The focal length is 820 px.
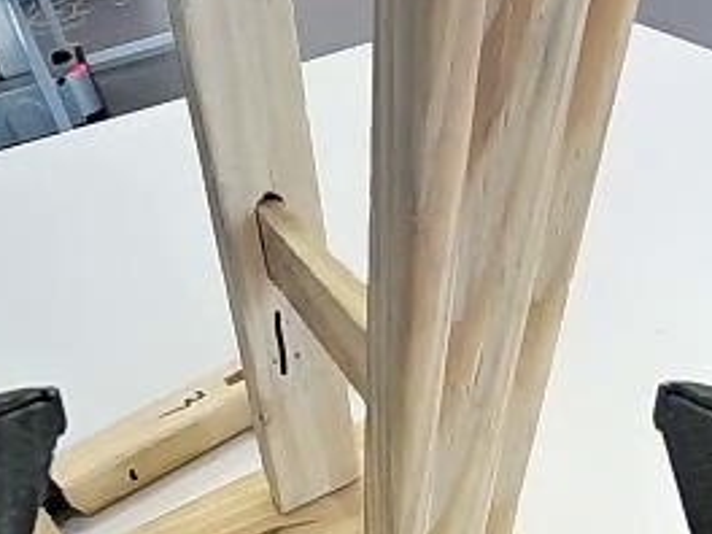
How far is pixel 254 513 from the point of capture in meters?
0.323

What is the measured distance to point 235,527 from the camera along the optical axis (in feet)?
1.048

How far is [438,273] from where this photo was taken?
0.144m

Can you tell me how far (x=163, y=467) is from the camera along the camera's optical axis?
14.72 inches

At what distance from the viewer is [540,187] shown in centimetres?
14.3

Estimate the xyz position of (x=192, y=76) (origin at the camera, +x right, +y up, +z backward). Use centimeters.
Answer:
(-4.3, 5.0, -22.5)

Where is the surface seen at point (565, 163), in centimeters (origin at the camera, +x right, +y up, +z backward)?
(3.6, 1.7, -14.3)

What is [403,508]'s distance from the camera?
0.604 feet

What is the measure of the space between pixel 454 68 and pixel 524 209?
3.2 cm

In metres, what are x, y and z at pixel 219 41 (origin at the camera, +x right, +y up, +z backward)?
(-0.036, 0.058, -0.223)

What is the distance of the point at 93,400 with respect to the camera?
1.482ft

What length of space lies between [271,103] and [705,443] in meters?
0.174

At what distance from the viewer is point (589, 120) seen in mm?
139

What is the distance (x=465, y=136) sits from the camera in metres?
0.129

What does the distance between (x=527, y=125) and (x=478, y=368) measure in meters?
0.053
